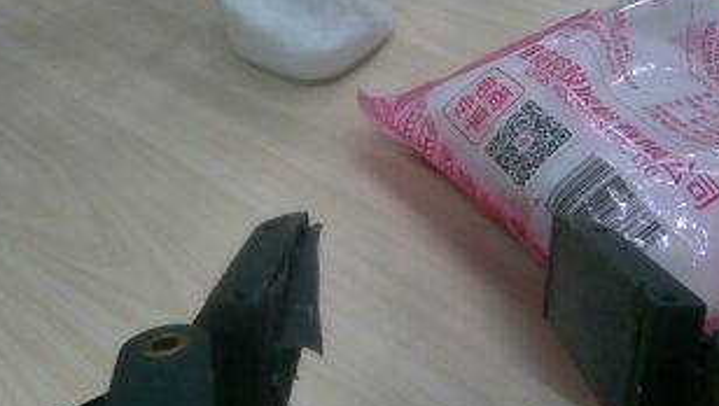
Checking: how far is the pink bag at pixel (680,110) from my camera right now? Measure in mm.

150mm

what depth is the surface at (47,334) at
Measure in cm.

17.7cm

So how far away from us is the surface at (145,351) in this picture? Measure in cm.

6.6cm

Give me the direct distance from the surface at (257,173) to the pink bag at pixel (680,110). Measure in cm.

15.7cm

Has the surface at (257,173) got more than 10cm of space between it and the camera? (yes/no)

yes

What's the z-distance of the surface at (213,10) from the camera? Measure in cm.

31.4cm

